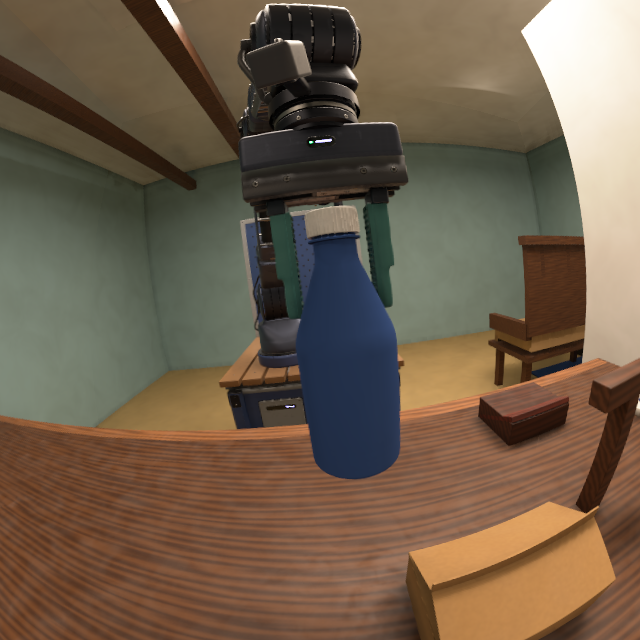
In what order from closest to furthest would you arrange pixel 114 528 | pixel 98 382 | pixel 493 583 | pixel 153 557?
pixel 493 583
pixel 153 557
pixel 114 528
pixel 98 382

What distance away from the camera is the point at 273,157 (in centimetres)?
16.9

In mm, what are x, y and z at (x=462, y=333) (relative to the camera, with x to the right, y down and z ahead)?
(2057, 195, 3875)

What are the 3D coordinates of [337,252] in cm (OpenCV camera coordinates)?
(1.0, -4.0, 17.1)

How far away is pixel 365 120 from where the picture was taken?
274.3cm

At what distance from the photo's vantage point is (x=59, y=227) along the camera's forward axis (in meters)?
1.889

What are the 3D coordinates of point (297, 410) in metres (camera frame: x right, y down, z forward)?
(-0.071, 0.285, 0.887)

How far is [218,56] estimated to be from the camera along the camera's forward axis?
4.516 feet

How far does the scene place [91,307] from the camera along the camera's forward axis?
93.92 inches

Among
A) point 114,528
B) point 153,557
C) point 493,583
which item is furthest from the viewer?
point 114,528

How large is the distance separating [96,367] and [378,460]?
3.220m

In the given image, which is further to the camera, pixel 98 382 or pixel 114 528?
pixel 98 382

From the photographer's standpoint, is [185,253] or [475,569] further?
[185,253]

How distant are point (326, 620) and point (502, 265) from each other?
15.027ft

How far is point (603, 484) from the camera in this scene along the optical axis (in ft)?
0.674

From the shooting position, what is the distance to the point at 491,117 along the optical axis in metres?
2.448

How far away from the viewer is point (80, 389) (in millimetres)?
2066

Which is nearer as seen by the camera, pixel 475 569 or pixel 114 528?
pixel 475 569

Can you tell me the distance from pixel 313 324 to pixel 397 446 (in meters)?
0.107

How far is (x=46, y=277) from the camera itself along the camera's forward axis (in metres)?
1.752

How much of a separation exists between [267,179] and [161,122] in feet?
9.759

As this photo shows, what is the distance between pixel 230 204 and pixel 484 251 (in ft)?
11.799

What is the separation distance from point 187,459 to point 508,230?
468.7 centimetres
